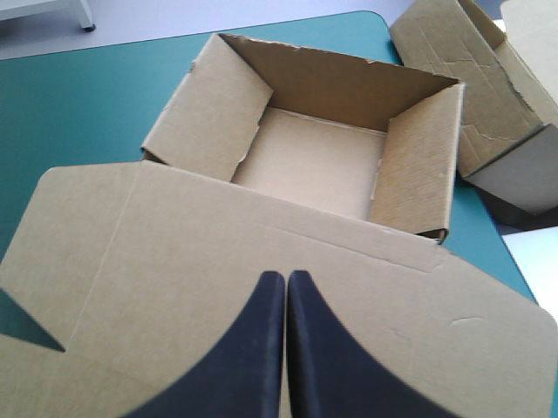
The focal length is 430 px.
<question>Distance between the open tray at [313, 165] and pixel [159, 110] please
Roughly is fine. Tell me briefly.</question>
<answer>Around 23 centimetres, point to point.</answer>
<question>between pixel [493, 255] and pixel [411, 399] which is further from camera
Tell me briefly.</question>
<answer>My answer is pixel [493, 255].</answer>
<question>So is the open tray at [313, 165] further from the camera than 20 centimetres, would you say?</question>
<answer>yep</answer>
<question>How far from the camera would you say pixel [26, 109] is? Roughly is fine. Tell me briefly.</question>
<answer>About 58 centimetres from the camera.</answer>
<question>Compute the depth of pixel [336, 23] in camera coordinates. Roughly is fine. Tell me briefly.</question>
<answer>About 68 centimetres from the camera.</answer>
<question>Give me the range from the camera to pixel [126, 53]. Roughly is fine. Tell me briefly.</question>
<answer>Estimated at 64 centimetres.</answer>
